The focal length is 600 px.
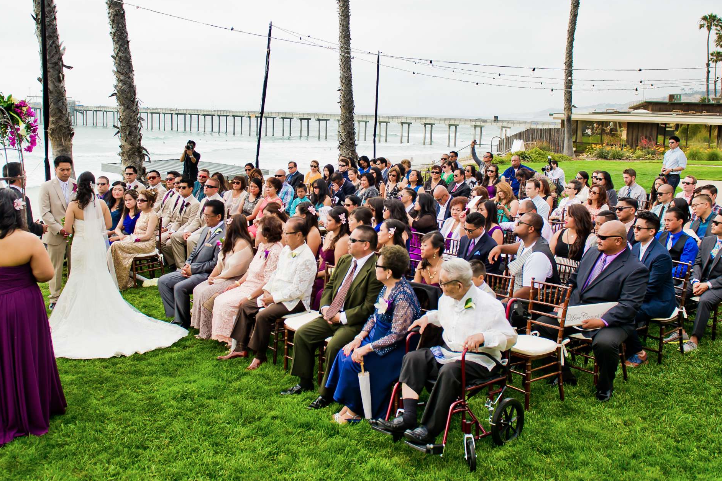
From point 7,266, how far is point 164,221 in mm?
5614

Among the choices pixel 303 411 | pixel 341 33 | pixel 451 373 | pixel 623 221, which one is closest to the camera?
pixel 451 373

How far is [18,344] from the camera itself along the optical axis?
4609 millimetres

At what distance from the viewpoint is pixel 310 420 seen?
5018mm

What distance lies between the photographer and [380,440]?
473 centimetres

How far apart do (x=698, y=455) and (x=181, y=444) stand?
3895 millimetres

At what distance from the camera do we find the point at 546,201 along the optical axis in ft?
30.6

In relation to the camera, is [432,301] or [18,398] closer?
[18,398]

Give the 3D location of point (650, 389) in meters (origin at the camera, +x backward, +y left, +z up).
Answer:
(-5.49, -2.68, -1.37)

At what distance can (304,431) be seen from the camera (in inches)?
191

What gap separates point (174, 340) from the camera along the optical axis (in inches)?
274

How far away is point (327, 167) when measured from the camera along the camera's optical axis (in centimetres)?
1362

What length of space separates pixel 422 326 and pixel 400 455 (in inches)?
39.1

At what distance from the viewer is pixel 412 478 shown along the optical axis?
4.21 meters

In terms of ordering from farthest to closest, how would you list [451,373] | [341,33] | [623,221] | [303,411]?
1. [341,33]
2. [623,221]
3. [303,411]
4. [451,373]

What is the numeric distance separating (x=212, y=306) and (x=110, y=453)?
2559mm

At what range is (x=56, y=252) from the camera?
8.37 m

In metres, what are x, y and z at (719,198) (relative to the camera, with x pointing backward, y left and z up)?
(-16.78, -10.24, 1.21)

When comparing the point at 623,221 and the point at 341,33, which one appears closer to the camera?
the point at 623,221

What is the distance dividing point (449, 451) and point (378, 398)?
77 centimetres

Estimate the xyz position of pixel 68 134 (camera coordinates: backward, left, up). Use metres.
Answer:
(-12.14, 5.88, 2.13)

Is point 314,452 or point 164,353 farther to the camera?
point 164,353

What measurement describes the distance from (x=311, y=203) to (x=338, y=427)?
6.83 metres
